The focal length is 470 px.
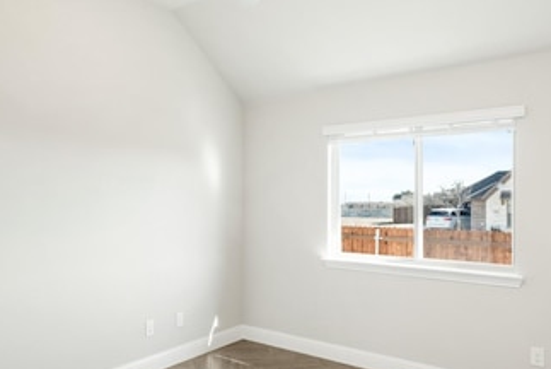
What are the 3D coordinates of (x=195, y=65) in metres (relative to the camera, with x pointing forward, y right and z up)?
(4.19, -0.72, 1.05)

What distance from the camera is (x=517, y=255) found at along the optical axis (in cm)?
328

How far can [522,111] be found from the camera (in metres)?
3.25

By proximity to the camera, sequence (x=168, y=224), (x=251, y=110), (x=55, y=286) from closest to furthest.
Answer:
1. (x=55, y=286)
2. (x=168, y=224)
3. (x=251, y=110)

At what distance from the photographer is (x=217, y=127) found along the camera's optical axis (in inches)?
174

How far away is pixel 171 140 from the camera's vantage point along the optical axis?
12.9ft

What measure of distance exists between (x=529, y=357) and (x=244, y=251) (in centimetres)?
257

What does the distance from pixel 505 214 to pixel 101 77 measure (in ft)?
10.1

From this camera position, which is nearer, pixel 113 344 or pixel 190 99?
pixel 113 344

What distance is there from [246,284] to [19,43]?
2.88 meters

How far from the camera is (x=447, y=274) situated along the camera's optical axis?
353cm

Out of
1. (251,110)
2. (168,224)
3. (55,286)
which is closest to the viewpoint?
(55,286)

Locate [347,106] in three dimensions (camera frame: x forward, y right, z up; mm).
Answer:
(4101, 612, 664)

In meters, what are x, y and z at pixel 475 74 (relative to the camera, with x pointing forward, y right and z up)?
(3.47, 1.44, 0.79)

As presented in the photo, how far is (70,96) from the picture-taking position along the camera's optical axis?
3.18m

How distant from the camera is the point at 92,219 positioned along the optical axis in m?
3.29

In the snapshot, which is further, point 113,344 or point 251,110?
point 251,110

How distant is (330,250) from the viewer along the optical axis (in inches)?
167

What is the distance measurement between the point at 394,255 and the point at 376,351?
0.80 m

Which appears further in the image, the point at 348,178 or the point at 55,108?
the point at 348,178

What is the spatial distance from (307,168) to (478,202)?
4.80ft

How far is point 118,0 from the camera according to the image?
11.5ft

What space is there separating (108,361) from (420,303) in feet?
7.83
